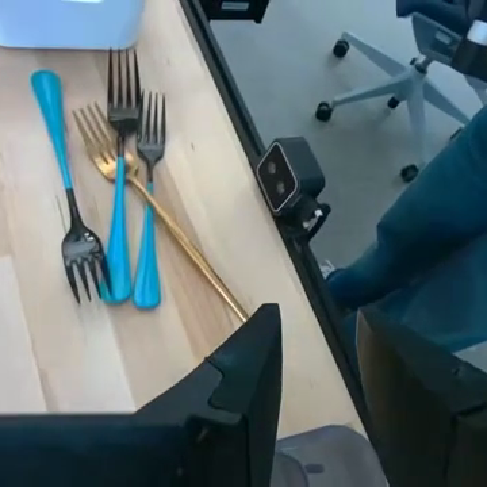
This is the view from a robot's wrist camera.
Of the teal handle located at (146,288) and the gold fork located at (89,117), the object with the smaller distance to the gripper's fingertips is the teal handle.
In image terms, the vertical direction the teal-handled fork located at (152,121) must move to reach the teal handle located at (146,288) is down.
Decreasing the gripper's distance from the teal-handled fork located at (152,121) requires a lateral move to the left.
